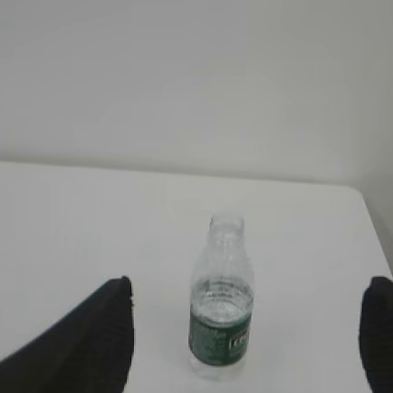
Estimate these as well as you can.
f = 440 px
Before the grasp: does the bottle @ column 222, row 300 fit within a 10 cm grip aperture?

yes

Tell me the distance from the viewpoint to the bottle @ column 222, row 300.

39.6 cm

